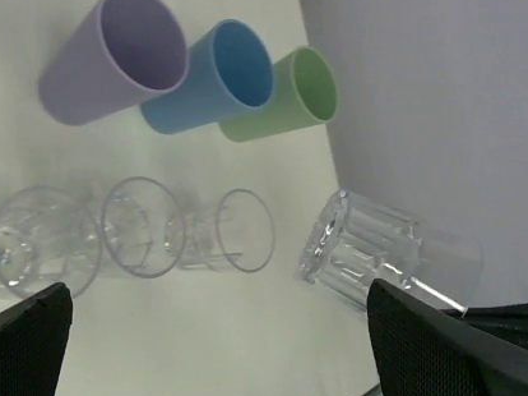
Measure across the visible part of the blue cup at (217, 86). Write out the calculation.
True size ≈ 13.2 cm
Opposite edges: (171, 133), (262, 42)
Size in pixels = √((262 − 171)² + (133 − 42)²) = 129 px
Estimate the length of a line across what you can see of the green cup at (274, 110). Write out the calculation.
True size ≈ 14.0 cm
Opposite edges: (234, 140), (330, 71)
Size in pixels = √((330 − 234)² + (140 − 71)²) = 118 px
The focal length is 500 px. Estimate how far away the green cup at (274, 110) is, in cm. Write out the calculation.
Depth = focal length × true size / size in pixels = 500 × 14.0 / 118 = 59.3 cm
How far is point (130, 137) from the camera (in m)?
0.520
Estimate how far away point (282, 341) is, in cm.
63.4
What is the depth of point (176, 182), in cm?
55.2
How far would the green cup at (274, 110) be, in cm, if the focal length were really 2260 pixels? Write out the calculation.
Depth = focal length × true size / size in pixels = 2260 × 14.0 / 118 = 268.1 cm
